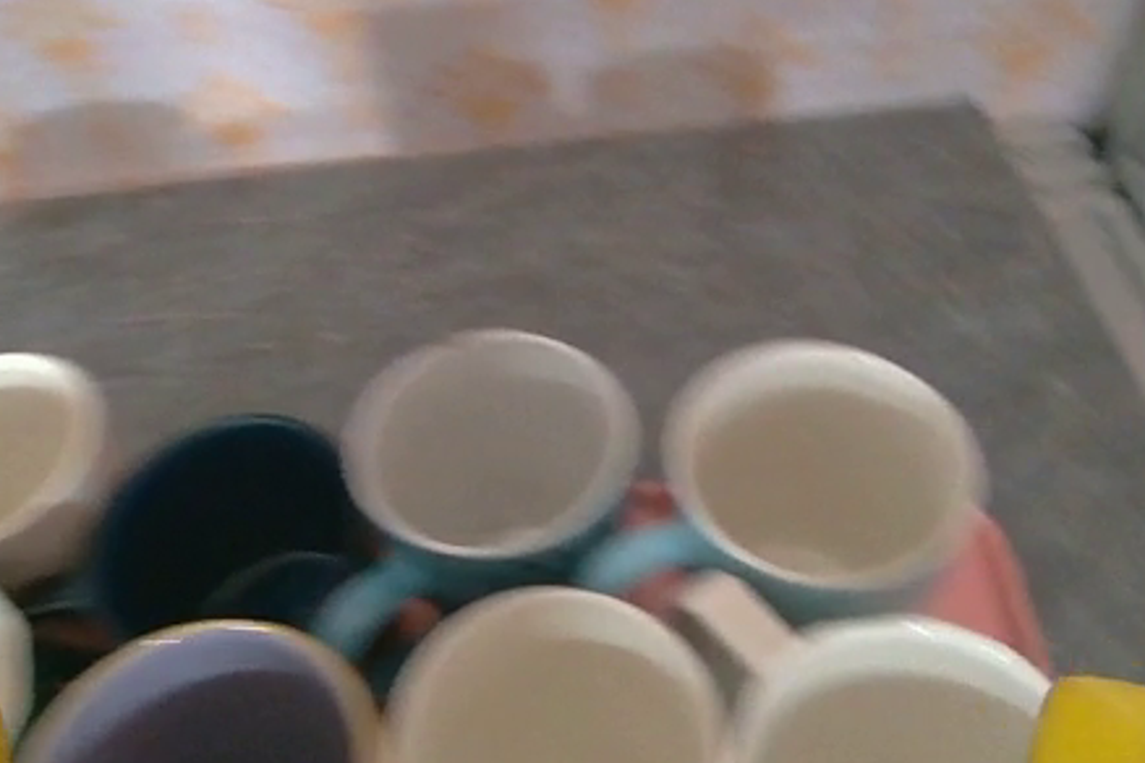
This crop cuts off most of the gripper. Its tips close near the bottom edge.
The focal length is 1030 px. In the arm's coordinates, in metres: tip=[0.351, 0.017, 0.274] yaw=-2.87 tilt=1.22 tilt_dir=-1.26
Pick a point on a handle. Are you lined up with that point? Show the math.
Handle: pixel (628, 560)
Spot straight below the gripper: below the image
Gap right in the image ~ 0.013 m
Gap up in the image ~ 0.113 m
Image right, in the arm's axes = (cos(yaw), sin(yaw)) = (cos(-2.87), sin(-2.87)) = (-0.963, -0.268)
Image up, in the arm's axes = (-sin(yaw), cos(yaw)) = (0.268, -0.963)
Move = gap right * image right + gap up * image up = 0.013 * (-0.963, -0.268) + 0.113 * (0.268, -0.963) = (0.018, -0.112) m
New position = tip + move = (0.351, 0.017) + (0.018, -0.112) = (0.369, -0.095) m
Distance to move = sqrt(0.018**2 + (-0.112)**2) = 0.113 m
Lined up (within 0.02 m)? 0.113 >= 0.02, so no
